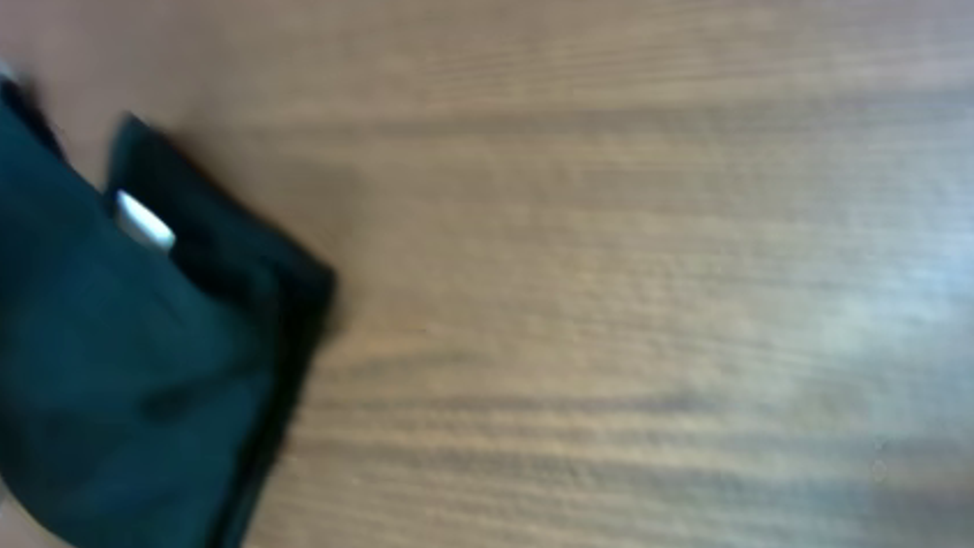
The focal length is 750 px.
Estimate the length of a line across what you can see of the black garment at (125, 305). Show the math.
Physical span ≈ 19.7 cm
Edge pixels: (23, 505), (195, 171)
Apparent span = √((195 − 23)² + (505 − 171)²) = 376 px
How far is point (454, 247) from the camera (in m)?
0.297
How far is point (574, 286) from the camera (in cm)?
26.7
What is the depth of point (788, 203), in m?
0.224
